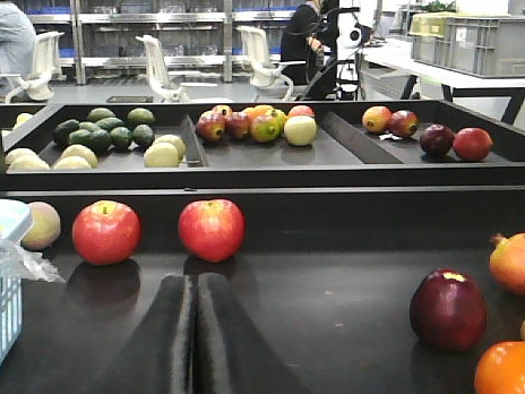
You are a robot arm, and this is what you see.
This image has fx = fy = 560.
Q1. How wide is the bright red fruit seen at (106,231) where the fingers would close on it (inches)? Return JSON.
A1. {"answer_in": 3.9}

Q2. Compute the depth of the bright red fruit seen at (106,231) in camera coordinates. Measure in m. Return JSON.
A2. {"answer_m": 0.779}

